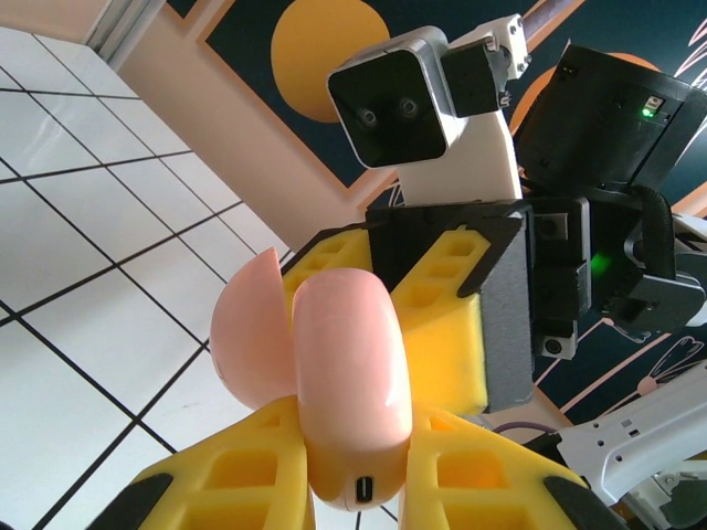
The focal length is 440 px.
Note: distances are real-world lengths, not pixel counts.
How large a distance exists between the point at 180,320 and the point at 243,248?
0.180 m

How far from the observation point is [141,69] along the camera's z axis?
2.221 feet

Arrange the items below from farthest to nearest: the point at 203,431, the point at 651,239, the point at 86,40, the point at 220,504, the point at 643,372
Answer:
the point at 643,372 → the point at 86,40 → the point at 203,431 → the point at 651,239 → the point at 220,504

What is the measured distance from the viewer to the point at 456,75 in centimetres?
15.0

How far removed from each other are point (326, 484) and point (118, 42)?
76.9 cm

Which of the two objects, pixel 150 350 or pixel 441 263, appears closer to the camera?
pixel 441 263

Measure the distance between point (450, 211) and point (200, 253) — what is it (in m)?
0.364

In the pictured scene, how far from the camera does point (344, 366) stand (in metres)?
0.073

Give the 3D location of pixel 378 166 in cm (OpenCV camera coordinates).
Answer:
(1.1, -4.1, 17.7)

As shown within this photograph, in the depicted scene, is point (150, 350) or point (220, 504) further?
point (150, 350)

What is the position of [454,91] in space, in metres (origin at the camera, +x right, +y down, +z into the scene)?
(0.036, -0.062, 0.153)

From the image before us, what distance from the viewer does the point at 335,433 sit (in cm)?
7.1

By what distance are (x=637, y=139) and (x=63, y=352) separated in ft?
1.136

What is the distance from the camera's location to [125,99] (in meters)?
0.577

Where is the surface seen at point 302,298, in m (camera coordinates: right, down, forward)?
(-0.009, 0.006, 0.083)

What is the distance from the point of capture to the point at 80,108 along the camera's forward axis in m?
0.484

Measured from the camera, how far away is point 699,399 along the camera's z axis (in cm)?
37.7

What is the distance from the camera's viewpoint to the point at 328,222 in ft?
2.336

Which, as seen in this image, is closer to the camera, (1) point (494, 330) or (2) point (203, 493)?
(2) point (203, 493)

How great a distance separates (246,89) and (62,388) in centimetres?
52.9

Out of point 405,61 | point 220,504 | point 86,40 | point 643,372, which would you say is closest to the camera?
point 220,504

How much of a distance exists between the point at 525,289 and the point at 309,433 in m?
0.082

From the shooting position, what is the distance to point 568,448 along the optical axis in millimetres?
416
